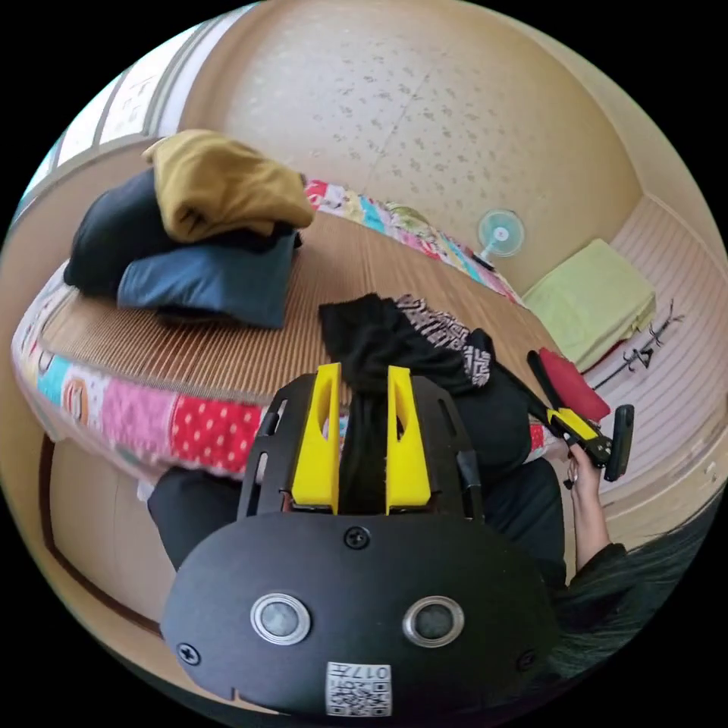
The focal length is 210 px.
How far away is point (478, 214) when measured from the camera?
143.1 centimetres

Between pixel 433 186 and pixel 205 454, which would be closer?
pixel 205 454

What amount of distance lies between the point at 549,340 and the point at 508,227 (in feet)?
3.10

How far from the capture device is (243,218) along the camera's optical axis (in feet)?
0.80

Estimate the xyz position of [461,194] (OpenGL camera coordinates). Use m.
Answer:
(0.787, 1.451, -1.308)

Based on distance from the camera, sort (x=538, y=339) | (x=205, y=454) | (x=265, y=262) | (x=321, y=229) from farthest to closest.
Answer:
(x=538, y=339) → (x=321, y=229) → (x=265, y=262) → (x=205, y=454)

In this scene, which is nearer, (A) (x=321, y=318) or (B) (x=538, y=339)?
(A) (x=321, y=318)

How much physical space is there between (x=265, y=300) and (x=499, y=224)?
6.117ft

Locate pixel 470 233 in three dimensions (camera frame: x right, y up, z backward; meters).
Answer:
(0.951, 1.248, -1.581)

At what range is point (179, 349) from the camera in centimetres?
27.1

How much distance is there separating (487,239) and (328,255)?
158.5 centimetres

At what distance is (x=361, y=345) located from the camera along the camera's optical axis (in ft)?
1.26

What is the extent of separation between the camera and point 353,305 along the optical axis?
0.45 metres

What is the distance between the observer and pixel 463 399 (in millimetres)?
451

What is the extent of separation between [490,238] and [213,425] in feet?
6.74

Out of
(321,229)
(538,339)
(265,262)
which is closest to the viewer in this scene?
(265,262)

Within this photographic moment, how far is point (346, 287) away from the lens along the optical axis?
530 millimetres

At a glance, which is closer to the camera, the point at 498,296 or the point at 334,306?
the point at 334,306

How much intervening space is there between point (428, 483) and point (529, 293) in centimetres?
305.1

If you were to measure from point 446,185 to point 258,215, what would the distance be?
178.6 cm

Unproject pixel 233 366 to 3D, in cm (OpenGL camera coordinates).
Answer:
(-20.3, 0.6, -29.2)

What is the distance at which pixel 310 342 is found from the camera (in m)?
0.38

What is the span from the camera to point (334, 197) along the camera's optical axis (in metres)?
1.06
